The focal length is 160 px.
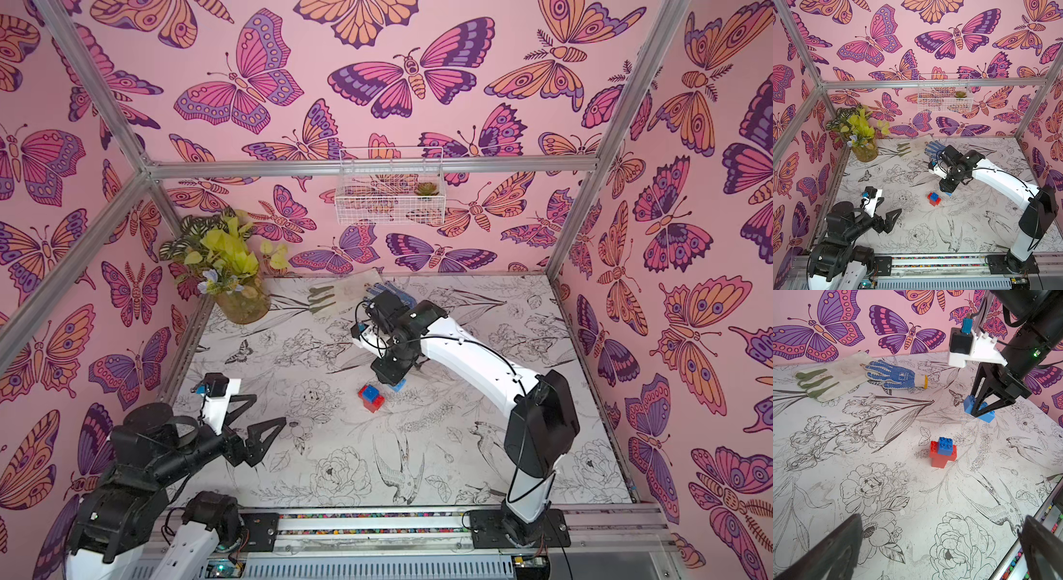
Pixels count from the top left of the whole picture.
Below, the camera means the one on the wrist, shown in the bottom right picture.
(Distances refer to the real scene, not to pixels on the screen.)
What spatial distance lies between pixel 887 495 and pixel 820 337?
1.708ft

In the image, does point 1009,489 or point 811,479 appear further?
point 1009,489

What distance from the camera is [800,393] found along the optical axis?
1.602 ft

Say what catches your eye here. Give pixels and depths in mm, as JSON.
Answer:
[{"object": "table", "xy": [819, 465], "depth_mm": 378}]

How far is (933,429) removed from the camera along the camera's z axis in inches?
19.10

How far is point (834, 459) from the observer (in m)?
0.390

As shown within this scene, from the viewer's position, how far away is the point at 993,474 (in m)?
0.419

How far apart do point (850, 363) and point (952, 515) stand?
0.553 meters

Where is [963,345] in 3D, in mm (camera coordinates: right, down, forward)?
(68, -123, 229)

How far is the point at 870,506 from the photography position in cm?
34.1

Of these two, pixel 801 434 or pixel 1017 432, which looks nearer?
pixel 801 434

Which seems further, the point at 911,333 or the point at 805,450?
the point at 911,333

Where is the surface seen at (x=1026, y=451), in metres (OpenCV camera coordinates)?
(0.362, 0.051, 0.489)

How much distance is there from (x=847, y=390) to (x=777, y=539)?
14.10 inches

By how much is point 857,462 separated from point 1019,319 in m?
0.394

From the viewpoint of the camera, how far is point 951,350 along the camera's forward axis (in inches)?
9.33

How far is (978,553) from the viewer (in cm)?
31.0

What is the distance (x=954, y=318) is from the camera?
2.482 feet
